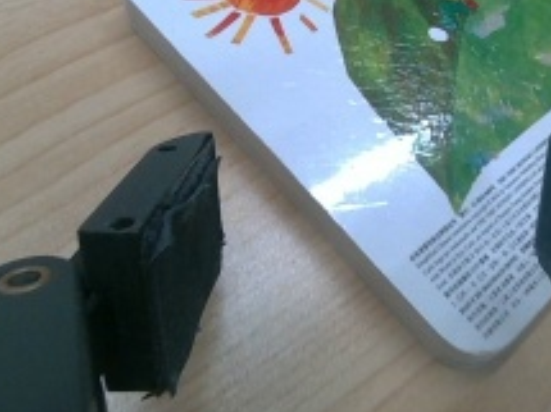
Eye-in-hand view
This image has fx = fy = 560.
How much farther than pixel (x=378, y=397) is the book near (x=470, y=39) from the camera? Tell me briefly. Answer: Approximately 1.3 inches.
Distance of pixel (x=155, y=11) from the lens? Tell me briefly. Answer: Approximately 5.4 inches.
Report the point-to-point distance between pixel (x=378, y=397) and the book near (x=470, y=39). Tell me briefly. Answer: Around 3.7 inches, point to point.
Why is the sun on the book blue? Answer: The sun on the book isn't blue; it is orange and red.
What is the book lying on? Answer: The book is lying on a light wooden surface.
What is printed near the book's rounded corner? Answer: There are lines of small dark text printed near the rounded corner.
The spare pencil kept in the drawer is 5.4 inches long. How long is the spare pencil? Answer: The spare pencil is 5.4 inches long.
